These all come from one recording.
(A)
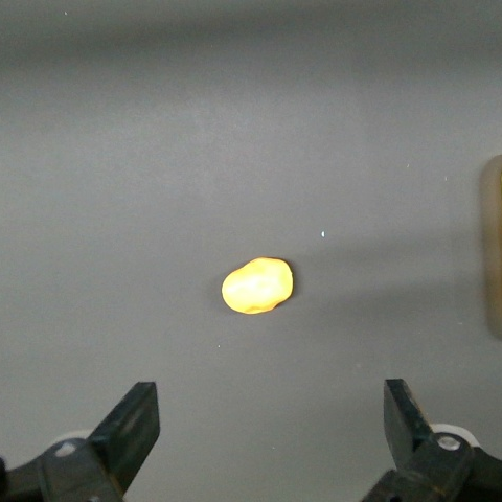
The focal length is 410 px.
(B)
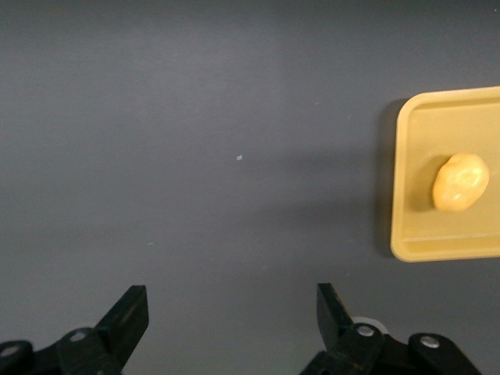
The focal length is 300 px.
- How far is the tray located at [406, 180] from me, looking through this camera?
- 476 mm
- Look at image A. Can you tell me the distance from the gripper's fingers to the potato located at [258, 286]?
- 358 mm
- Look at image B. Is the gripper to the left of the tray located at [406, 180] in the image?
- yes
